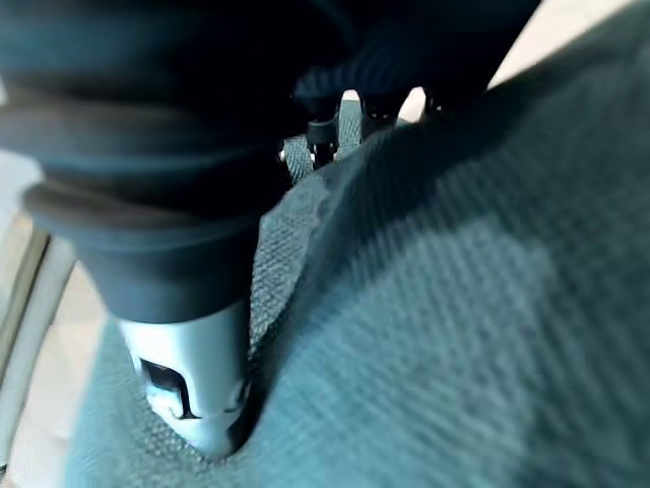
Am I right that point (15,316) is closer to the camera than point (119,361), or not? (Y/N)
N
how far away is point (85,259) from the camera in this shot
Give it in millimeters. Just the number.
58
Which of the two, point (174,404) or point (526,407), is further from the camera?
point (174,404)
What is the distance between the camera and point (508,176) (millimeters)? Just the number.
62
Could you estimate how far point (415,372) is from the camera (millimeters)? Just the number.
61
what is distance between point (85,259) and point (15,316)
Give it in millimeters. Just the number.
626
